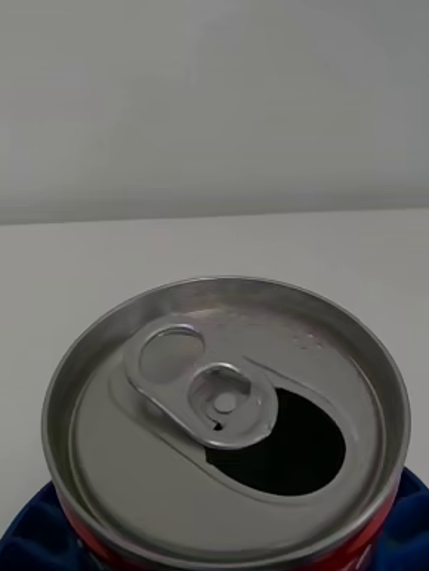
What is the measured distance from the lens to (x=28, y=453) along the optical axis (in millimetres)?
198

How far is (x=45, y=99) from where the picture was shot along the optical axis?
0.269 metres

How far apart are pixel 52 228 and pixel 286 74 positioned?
0.137m

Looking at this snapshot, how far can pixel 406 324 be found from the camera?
0.244 m

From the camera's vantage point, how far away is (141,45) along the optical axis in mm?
254

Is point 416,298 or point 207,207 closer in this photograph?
point 416,298

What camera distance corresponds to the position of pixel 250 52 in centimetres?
25.8

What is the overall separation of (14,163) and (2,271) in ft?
0.187

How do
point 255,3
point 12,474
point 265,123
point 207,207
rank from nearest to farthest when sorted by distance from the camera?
point 12,474 < point 255,3 < point 265,123 < point 207,207

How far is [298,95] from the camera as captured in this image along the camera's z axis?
27.2cm

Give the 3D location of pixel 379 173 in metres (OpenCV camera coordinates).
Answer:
(0.087, -0.059, 0.303)

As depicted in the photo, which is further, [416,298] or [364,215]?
[364,215]

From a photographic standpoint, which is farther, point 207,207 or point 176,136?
point 207,207

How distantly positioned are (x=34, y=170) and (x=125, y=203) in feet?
0.155

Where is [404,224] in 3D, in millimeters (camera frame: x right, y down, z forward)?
(100, -32, 300)

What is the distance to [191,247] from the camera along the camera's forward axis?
0.938 feet

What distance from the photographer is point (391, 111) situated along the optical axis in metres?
0.279

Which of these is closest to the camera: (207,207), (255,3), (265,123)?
(255,3)

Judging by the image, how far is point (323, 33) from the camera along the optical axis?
0.253 m

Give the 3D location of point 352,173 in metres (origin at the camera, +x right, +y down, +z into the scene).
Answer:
(0.073, -0.059, 0.303)

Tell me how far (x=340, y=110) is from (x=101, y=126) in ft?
0.379

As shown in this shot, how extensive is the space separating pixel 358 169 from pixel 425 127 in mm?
38

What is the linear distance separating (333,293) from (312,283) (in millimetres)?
11
